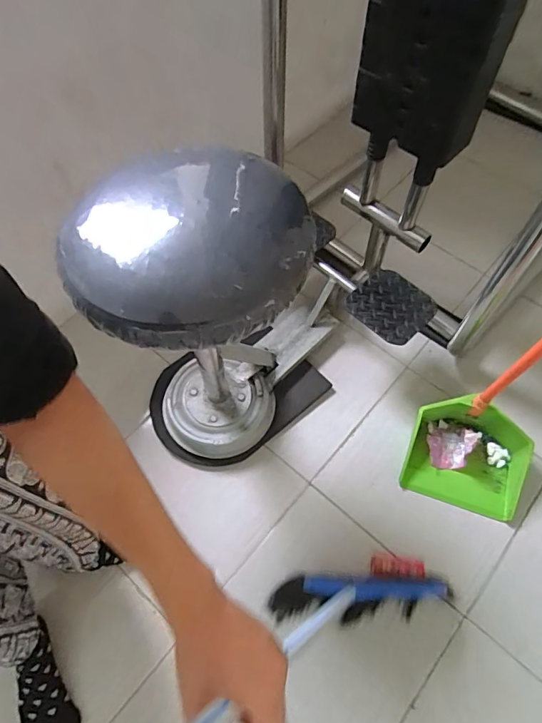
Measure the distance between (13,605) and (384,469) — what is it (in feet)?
2.506

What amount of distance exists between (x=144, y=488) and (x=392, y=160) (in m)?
1.323

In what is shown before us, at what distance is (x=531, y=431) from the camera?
103.5 centimetres

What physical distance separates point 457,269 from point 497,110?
0.713m

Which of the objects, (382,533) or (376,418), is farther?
(376,418)

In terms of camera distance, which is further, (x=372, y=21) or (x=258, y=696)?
(x=372, y=21)

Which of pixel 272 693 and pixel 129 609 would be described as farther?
pixel 129 609

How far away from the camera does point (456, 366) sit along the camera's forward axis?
1.115 meters

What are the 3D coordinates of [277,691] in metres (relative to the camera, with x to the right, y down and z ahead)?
(0.004, 0.227, 0.310)

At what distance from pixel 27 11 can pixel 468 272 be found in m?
1.138

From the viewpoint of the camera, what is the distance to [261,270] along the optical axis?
55.7 centimetres

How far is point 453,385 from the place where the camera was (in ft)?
3.593

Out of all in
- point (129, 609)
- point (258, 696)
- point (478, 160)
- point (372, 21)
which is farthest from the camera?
point (478, 160)

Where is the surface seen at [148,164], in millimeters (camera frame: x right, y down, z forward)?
(-174, -281, 645)

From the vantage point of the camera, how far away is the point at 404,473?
101.7 centimetres

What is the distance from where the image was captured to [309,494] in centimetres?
101.9

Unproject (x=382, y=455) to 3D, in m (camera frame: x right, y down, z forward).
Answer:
(0.257, 0.216, 1.040)

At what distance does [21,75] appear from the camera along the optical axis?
85.0cm

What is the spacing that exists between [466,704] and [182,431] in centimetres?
75.3

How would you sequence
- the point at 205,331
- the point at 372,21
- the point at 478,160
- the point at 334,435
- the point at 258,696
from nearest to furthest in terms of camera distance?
the point at 258,696 < the point at 205,331 < the point at 372,21 < the point at 334,435 < the point at 478,160

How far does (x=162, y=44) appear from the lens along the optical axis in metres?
1.078

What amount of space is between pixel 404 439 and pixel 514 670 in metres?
0.465

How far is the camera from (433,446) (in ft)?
3.381
